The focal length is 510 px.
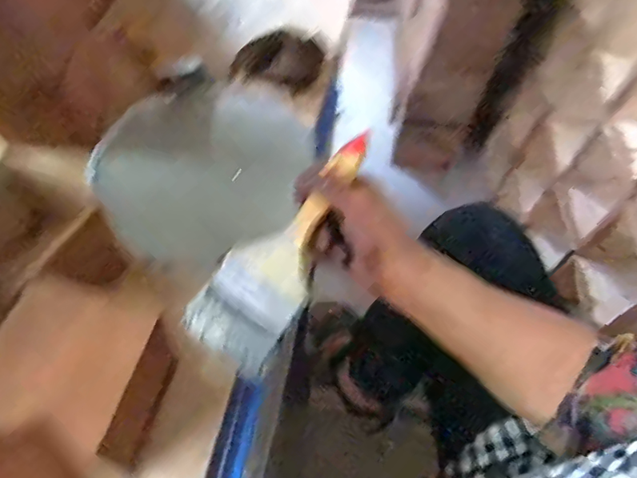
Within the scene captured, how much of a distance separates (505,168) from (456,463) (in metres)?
0.600

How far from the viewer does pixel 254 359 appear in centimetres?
36.4

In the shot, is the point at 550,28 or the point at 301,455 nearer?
the point at 301,455

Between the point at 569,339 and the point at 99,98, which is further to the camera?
the point at 99,98

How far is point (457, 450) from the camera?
0.458 m

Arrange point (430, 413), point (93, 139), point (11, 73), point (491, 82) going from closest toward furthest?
point (430, 413) < point (11, 73) < point (93, 139) < point (491, 82)

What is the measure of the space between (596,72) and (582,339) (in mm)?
480

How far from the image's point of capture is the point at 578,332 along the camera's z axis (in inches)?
15.97

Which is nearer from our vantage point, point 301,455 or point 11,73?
point 301,455

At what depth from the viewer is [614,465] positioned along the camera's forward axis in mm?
265

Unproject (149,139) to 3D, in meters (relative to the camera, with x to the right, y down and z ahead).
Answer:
(-0.268, -0.156, 0.798)

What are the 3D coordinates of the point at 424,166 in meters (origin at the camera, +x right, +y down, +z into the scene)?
(0.206, -0.142, 1.027)

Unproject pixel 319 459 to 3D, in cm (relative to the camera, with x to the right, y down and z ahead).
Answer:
(0.1, 21.3, 49.1)

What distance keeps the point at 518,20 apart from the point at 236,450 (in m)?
0.743

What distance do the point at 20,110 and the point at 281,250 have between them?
0.592m

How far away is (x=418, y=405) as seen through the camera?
480 mm

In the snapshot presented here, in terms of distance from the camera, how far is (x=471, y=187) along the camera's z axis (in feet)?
3.201

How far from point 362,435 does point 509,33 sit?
67.4 centimetres

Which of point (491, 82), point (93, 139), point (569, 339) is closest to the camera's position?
point (569, 339)

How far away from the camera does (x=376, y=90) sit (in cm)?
151.1

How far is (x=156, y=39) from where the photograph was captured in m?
0.769

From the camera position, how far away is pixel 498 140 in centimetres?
91.0

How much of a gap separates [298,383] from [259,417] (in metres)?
0.052
